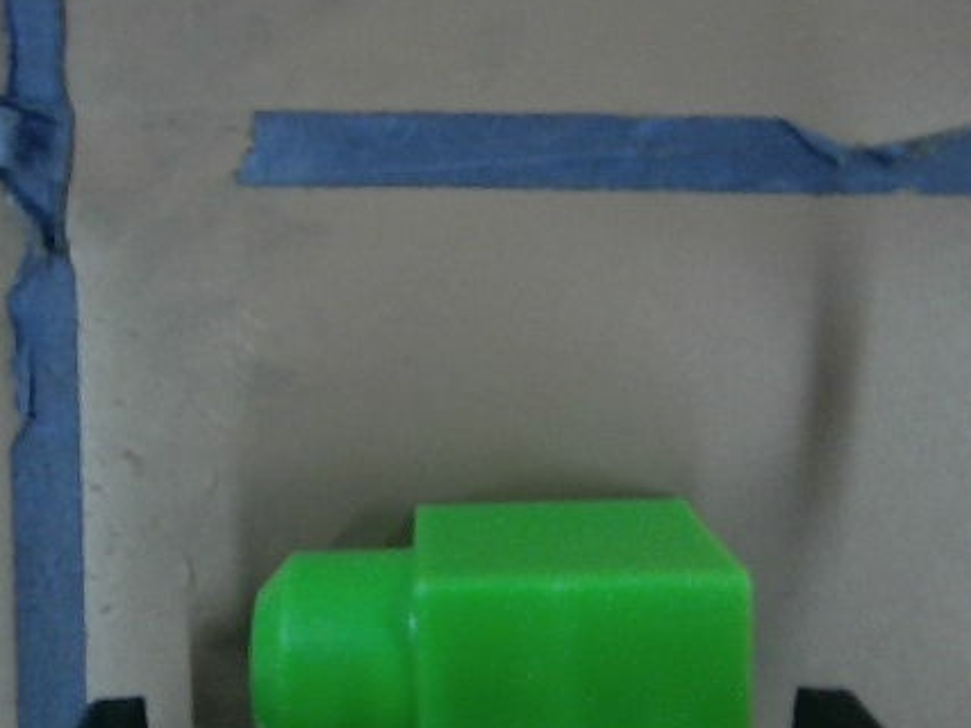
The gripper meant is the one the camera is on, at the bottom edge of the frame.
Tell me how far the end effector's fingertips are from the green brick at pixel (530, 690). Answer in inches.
1.8
